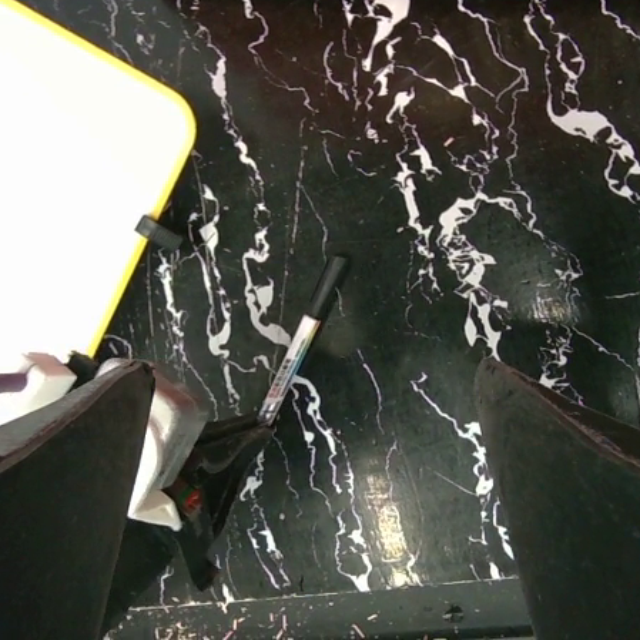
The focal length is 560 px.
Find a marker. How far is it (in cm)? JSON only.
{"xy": [334, 272], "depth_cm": 33.1}
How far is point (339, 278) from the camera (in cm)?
35.0
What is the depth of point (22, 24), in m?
0.332
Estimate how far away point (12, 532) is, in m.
0.080
